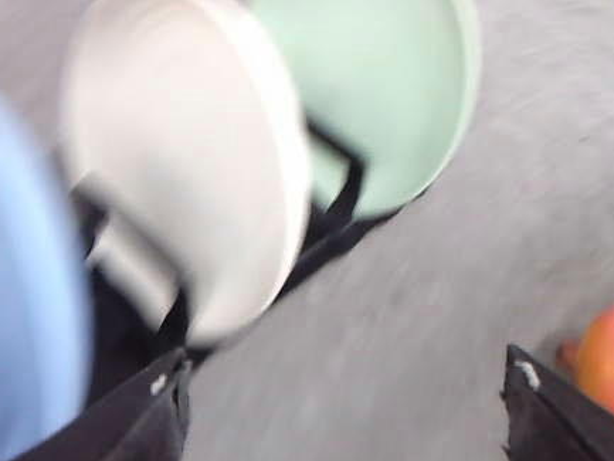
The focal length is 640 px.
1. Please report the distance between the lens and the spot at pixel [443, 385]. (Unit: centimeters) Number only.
40.5
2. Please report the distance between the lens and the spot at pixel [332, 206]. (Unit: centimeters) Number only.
46.8
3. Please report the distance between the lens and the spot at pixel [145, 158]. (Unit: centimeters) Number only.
40.2
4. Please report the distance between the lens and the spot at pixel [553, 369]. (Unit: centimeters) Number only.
41.5
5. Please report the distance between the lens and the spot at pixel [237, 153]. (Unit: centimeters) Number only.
35.3
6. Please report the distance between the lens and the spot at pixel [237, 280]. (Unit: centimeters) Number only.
36.4
